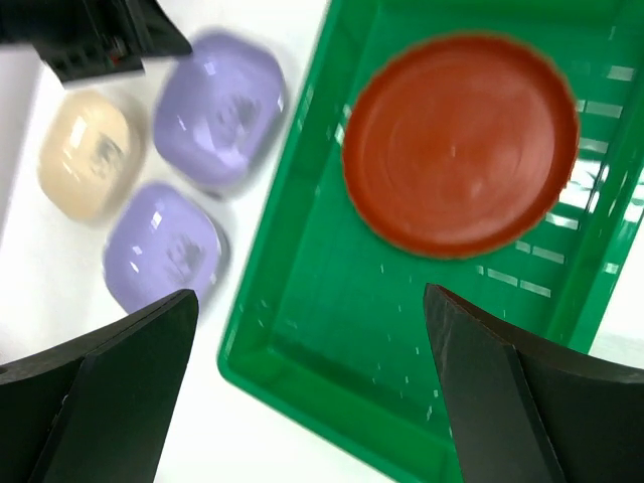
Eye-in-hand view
The distance between the lens and the cream plate at (89, 151) is 504 millimetres.
The actual distance between the cream plate at (89, 151) and pixel (439, 321) is close to 524 millimetres.
The camera depth at the bin at (307, 392) is 335 millimetres.
The straight-line distance between pixel (374, 347) and the bin at (307, 392) is 69 millimetres.
The z-distance from the camera to pixel (458, 79) is 316 millimetres.
The direct distance between pixel (97, 53) and pixel (51, 370) works out to 311 millimetres.
The image puts pixel (97, 53) at a depth of 303 millimetres.
Looking through the camera, pixel (439, 321) is about 131 millimetres away.
